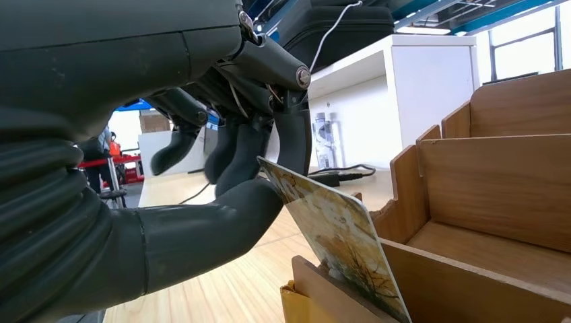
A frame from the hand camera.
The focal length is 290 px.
The scene depth at the spot at <196, 165> is 1.6 m.
From the viewpoint of this photo, the spot at <195, 154> is 1.6 m away.
